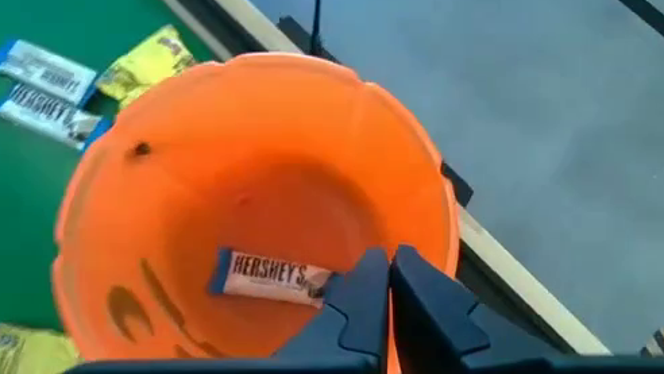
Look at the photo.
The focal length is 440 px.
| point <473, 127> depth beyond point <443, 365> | 4 feet |
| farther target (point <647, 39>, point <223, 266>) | point <647, 39> |
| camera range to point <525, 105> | 4 feet |
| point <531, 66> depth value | 4 feet |
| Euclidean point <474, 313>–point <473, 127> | 4 feet |
